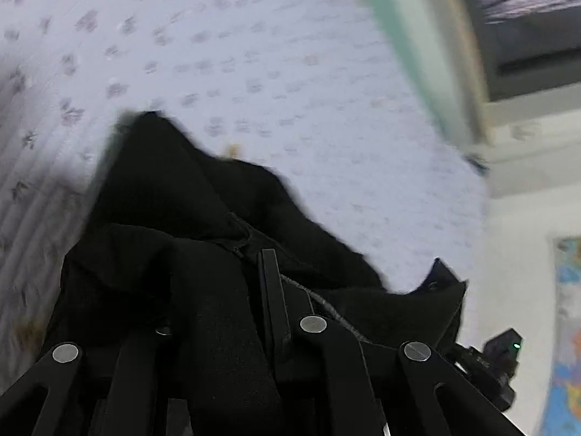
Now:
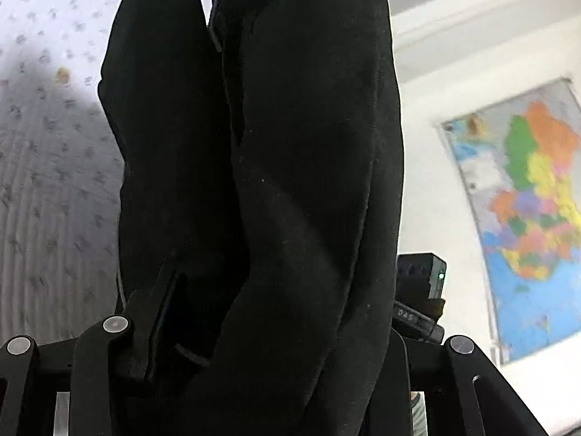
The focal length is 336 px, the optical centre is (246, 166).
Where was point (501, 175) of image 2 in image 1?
out of view
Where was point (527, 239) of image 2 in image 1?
out of view
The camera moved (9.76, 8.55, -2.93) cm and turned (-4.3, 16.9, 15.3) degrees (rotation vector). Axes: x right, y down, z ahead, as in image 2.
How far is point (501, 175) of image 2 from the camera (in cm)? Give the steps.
Match in image 1: out of view, so can't triangulate
Depth ≈ 88.2 cm
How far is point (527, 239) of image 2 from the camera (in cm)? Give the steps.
Match in image 1: out of view, so can't triangulate
Depth ≈ 76.9 cm
